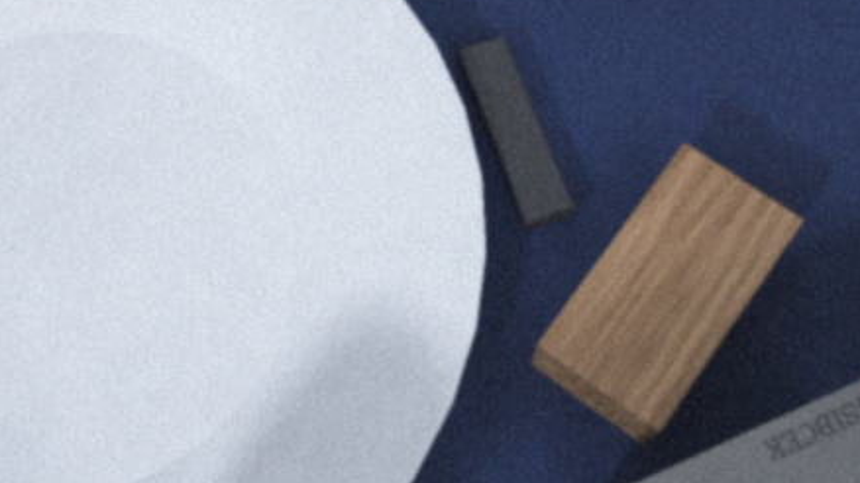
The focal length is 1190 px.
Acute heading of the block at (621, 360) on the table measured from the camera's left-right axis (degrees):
53 degrees
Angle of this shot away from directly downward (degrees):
17 degrees
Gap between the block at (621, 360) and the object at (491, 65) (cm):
1.6 cm
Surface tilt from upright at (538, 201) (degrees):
90 degrees
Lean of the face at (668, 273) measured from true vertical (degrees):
90 degrees
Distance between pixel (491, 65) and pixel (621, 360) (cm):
10.1 cm
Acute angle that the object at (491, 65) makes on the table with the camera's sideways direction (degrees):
71 degrees
